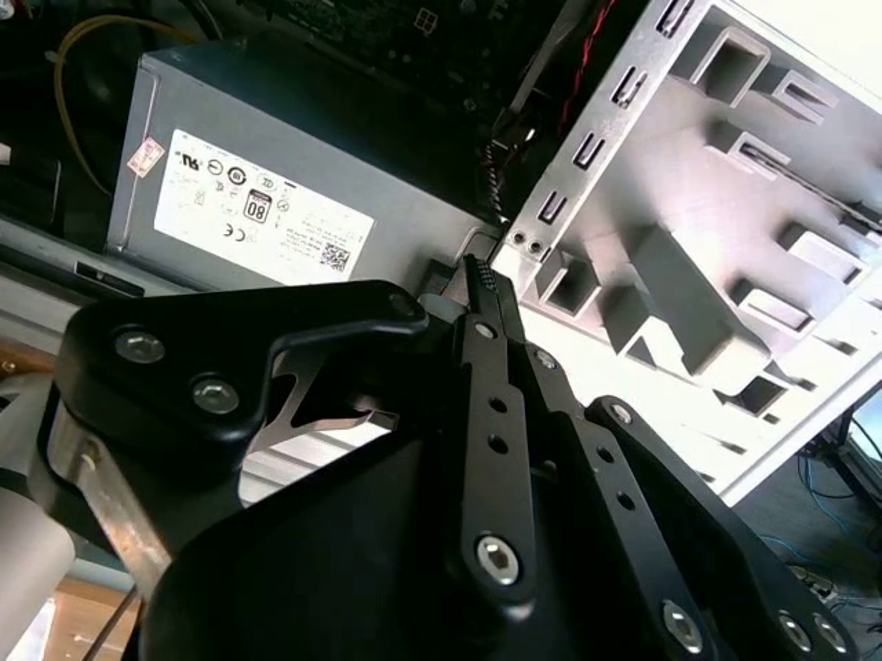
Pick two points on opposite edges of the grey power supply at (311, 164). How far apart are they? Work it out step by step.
Actual span ≈ 15.1 cm
Opposite edges: (122, 163), (477, 165)
Span in pixels = √((477 − 122)² + (165 − 163)²) = 355 px
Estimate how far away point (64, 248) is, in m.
0.21
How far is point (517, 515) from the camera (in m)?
0.07
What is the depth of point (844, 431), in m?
1.12
